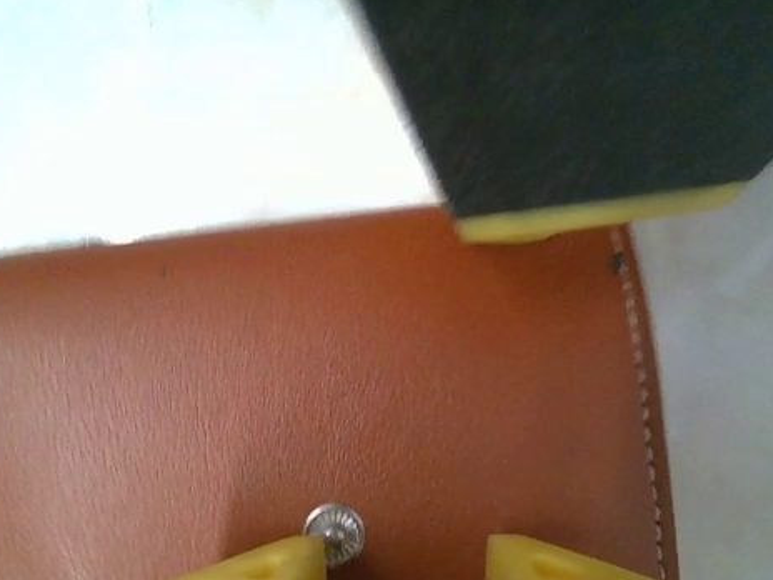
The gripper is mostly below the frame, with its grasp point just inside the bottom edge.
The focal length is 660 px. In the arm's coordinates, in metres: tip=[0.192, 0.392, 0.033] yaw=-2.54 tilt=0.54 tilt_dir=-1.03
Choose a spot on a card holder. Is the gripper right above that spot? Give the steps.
Card holder: pixel (304, 380)
Spot straight below the gripper: (406, 560)
Gap right in the image: about -0.015 m
Gap up in the image: about 0.027 m
Image right, in the arm's axes = (cos(yaw), sin(yaw)) = (cos(-2.54), sin(-2.54)) = (-0.824, -0.566)
Image up, in the arm's axes = (-sin(yaw), cos(yaw)) = (0.566, -0.824)
Move = gap right * image right + gap up * image up = -0.015 * (-0.824, -0.566) + 0.027 * (0.566, -0.824) = (0.028, -0.014) m
New position = tip + move = (0.192, 0.392) + (0.028, -0.014) = (0.220, 0.378) m
Length of the move = sqrt(0.028^2 + (-0.014)^2) = 0.031 m
Lined up (within 0.02 m)? 0.031 >= 0.02, so no
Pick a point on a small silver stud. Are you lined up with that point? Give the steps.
Small silver stud: pixel (335, 534)
Spot straight below the gripper: (406, 560)
Gap right in the image: about -0.010 m
Gap up in the image: about 0.005 m
Image right, in the arm's axes = (cos(yaw), sin(yaw)) = (cos(-2.54), sin(-2.54)) = (-0.824, -0.566)
Image up, in the arm's axes = (-sin(yaw), cos(yaw)) = (0.566, -0.824)
Move = gap right * image right + gap up * image up = -0.010 * (-0.824, -0.566) + 0.005 * (0.566, -0.824) = (0.011, 0.002) m
New position = tip + move = (0.192, 0.392) + (0.011, 0.002) = (0.203, 0.394) m
Length of the move = sqrt(0.011^2 + 0.002^2) = 0.011 m
Lined up (within 0.02 m)? 0.011 < 0.02, so yes
